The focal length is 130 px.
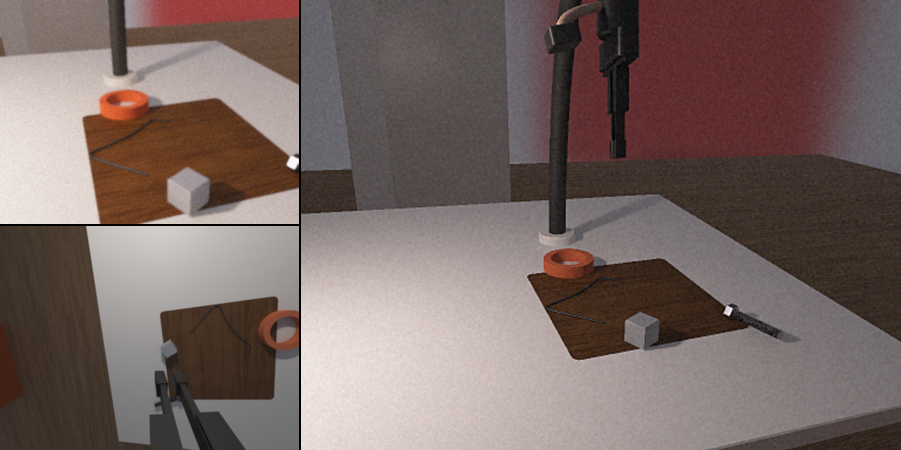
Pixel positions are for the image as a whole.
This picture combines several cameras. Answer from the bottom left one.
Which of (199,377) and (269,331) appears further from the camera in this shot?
(199,377)

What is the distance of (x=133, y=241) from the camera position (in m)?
0.396

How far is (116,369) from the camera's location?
1.627 ft

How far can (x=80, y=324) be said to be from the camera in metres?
1.204

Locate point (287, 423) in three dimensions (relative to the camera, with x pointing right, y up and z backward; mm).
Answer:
(439, -271, -423)

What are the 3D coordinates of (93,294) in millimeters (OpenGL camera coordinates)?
(-470, 368, -1121)

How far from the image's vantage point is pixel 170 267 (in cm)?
39.2

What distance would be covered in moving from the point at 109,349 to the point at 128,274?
26.4 cm

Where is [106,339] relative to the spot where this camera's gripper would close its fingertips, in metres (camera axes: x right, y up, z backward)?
(-0.174, 0.039, -0.328)

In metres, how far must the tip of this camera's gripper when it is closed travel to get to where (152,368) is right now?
0.324

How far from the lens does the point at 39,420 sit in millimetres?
1562

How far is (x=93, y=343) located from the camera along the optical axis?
1219 millimetres

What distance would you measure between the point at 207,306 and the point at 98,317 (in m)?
0.984

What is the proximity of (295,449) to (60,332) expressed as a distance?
161.4 centimetres

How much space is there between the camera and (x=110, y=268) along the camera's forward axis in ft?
1.390

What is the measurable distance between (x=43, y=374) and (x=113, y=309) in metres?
1.466

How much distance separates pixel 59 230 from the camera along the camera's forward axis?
41.82 inches

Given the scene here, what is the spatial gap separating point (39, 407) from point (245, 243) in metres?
2.168

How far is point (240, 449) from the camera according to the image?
0.064 metres

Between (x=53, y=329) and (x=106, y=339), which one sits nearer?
(x=106, y=339)

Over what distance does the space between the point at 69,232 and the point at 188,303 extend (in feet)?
4.041

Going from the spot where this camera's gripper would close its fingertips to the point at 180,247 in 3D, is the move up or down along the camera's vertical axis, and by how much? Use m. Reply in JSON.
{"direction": "up", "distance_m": 0.300}

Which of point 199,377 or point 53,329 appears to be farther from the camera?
point 53,329

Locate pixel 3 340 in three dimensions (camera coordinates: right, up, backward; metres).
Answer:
(-1.494, -0.026, -1.359)

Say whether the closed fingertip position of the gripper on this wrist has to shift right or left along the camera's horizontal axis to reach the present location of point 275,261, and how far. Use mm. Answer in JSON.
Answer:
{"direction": "right", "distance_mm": 306}
